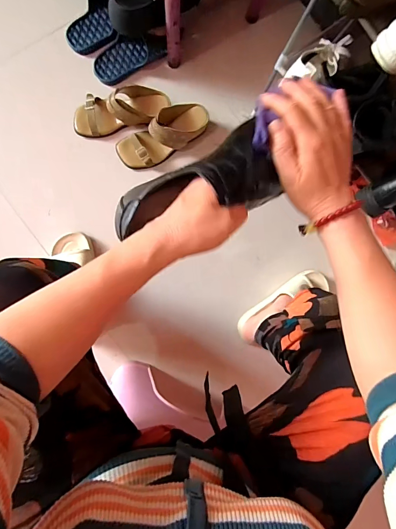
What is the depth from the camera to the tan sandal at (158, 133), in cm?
79.1
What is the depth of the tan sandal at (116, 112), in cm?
78.5
